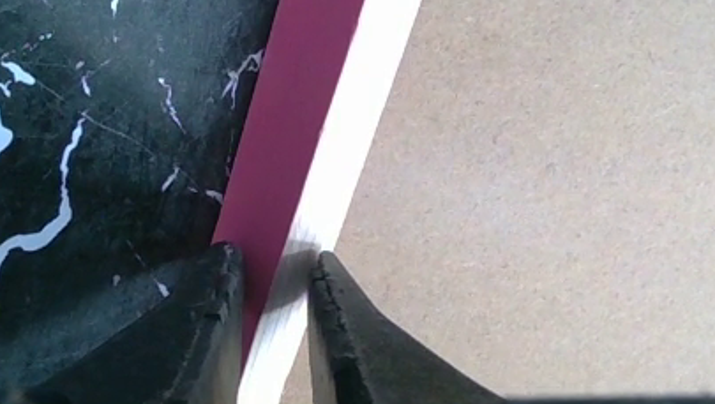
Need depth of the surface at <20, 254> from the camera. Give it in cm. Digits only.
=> 12.3
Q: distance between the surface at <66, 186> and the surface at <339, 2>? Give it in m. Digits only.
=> 0.055
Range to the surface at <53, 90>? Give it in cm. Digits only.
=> 11.3
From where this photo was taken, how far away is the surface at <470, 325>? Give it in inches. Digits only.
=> 8.3
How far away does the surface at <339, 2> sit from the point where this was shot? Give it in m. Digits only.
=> 0.128
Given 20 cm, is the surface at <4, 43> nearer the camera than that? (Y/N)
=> Y
